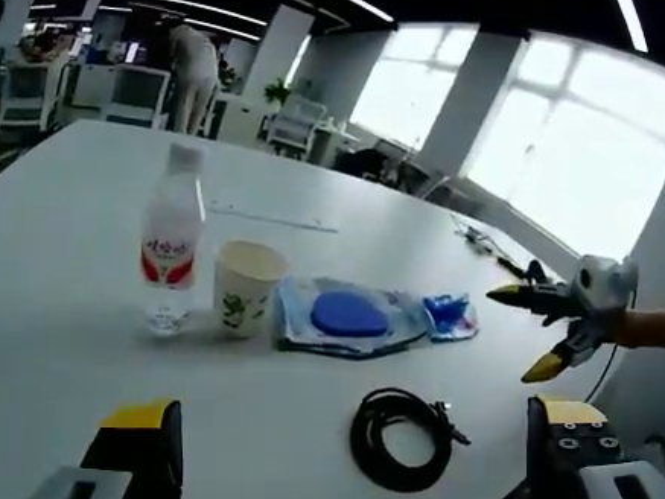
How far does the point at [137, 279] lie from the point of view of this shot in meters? The point at [137, 279] has a depth from the camera of 0.32m.
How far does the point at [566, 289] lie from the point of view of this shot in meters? The point at [566, 289] has a depth from the camera of 0.33m.
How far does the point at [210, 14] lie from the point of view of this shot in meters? The point at [210, 14] has a depth from the camera of 4.40m.
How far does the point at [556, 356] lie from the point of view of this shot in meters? The point at [556, 356] has a depth from the camera of 0.27m.
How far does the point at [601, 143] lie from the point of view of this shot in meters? The point at [601, 143] has a depth from the camera of 1.69m.
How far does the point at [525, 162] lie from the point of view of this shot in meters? The point at [525, 162] has a depth from the camera of 2.29m.
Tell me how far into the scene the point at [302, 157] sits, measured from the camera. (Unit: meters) The camera is separated from the point at [302, 157] by 3.39m.
